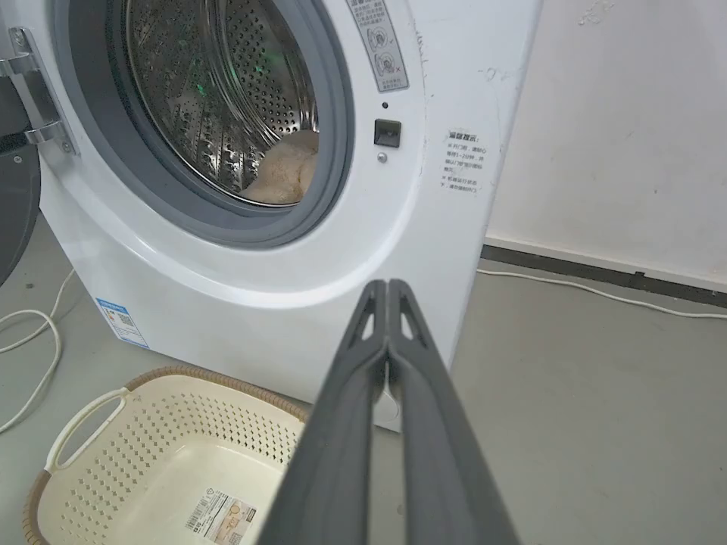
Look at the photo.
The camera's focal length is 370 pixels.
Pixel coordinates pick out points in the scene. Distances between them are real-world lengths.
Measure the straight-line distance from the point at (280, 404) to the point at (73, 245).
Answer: 0.399 m
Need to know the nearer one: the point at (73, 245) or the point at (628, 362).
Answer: The point at (73, 245)
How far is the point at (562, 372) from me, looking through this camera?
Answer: 0.688 m
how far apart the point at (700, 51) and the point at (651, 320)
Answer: 0.528 m
